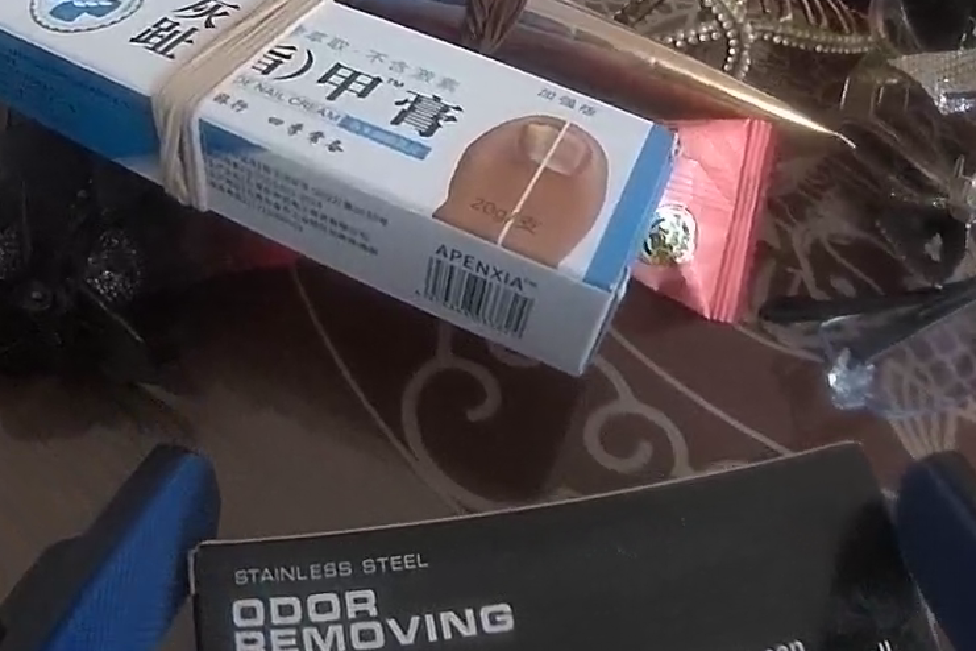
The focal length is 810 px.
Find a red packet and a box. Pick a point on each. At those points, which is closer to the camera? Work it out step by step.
Red packet: at (702, 240), depth ≈ 15.3 cm
Box: at (453, 181), depth ≈ 10.9 cm
Comparison: 10.9 < 15.3
Closer to the camera: box
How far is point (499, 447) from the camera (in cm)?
13.9
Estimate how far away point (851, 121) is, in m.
0.176
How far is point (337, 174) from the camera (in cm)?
10.6
